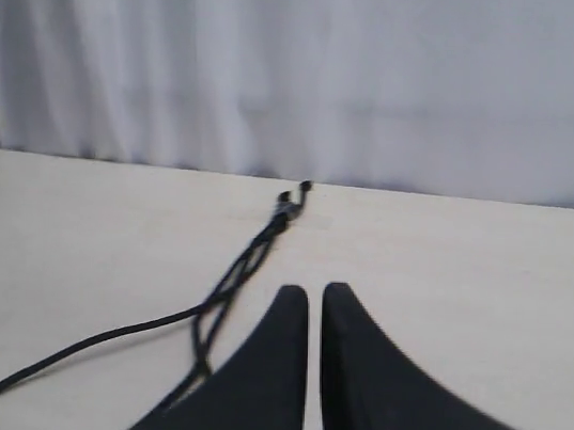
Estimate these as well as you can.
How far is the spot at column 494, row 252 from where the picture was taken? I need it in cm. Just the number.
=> 57.9
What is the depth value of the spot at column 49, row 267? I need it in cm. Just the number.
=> 58.6
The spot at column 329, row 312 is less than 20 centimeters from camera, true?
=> yep
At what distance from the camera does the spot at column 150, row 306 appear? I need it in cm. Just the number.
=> 51.2
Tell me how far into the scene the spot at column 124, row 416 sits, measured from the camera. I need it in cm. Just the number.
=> 39.4
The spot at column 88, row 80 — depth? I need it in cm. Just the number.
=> 82.9
